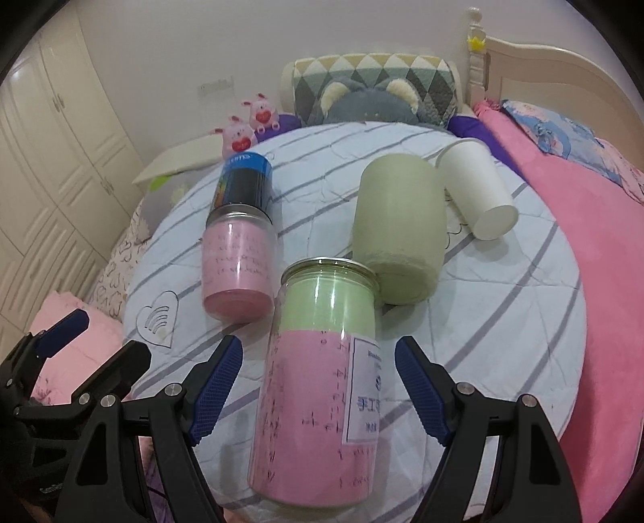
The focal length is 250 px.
> Next: the surface at column 396, row 221 or the surface at column 192, row 219, which is closer to the camera? Answer in a sentence.
Between the surface at column 396, row 221 and the surface at column 192, row 219, the one that comes first in depth is the surface at column 396, row 221.
> Need depth of the surface at column 461, row 114 from the camera. Answer in a sentence.
The distance between the camera and the surface at column 461, row 114 comes out to 695 millimeters.
> So how far is the surface at column 184, row 135 from the surface at column 192, row 219? Answer in a sentence.
Measured in 3D, the distance from the surface at column 184, row 135 to the surface at column 192, row 219 is 1481 millimeters.
> What's the z-distance of the surface at column 184, row 135 from the camera? Answer in a sentence.
From the lens, the surface at column 184, row 135 is about 1283 millimeters away.
> At what distance from the camera does the surface at column 161, row 279 appear? Answer in a sentence.
In this image, the depth of the surface at column 161, row 279 is roughly 247 millimeters.
> How far off is the surface at column 378, row 462 from whoever took this picture? Answer in a sentence.
In this image, the depth of the surface at column 378, row 462 is roughly 121 millimeters.
> The surface at column 189, row 115 — depth? Answer in a sentence.
From the viewpoint of this photo, the surface at column 189, row 115 is 1148 millimeters away.
> The surface at column 189, row 115 from the surface at column 378, row 462, distance? Answer in a sentence.
The surface at column 189, row 115 and the surface at column 378, row 462 sit about 1724 millimeters from each other.
